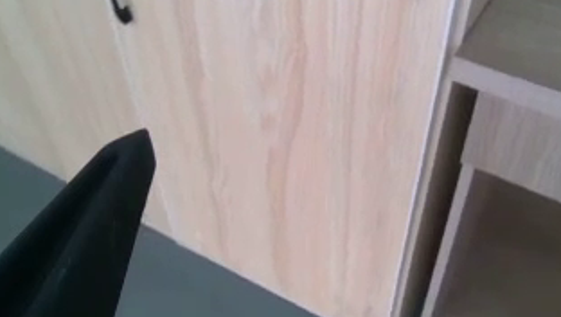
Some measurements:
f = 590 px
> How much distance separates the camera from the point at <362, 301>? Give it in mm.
918 mm
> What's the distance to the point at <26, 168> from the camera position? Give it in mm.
1370 mm
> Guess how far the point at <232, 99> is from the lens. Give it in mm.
759 mm
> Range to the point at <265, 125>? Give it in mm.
756 mm
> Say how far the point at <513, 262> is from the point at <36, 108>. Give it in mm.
885 mm
